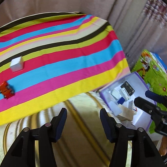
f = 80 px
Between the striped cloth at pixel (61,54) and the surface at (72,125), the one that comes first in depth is the surface at (72,125).
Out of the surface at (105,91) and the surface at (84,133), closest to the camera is the surface at (84,133).
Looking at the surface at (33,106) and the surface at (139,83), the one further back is the surface at (139,83).
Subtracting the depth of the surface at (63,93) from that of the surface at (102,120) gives -11.9 cm.
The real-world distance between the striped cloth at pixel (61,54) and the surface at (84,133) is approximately 29.6 cm.
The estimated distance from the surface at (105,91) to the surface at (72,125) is 17.8 cm.
